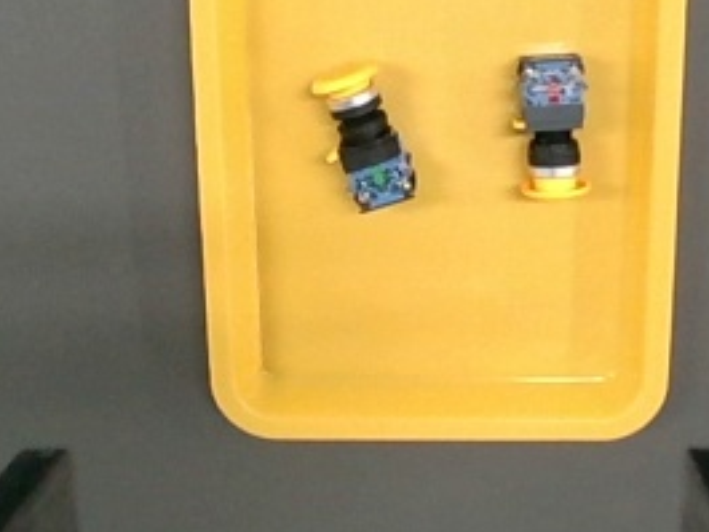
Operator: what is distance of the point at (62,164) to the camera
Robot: 0.617 meters
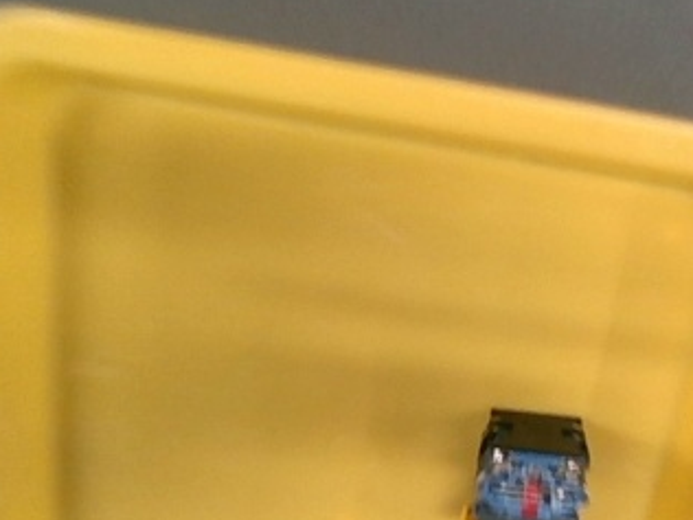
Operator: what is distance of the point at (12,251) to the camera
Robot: 0.288 meters
